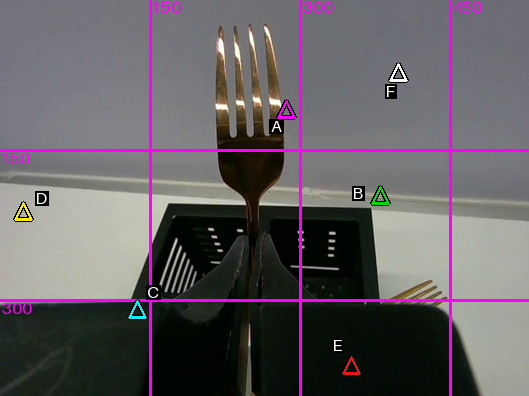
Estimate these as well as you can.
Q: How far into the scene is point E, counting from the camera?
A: 3.0 cm
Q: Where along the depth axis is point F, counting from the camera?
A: 33.5 cm
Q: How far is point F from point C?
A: 36.2 cm
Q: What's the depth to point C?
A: 3.4 cm
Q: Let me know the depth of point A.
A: 39.4 cm
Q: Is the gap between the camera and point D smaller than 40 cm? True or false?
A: false
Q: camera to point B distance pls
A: 46.3 cm
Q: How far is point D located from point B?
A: 54.0 cm
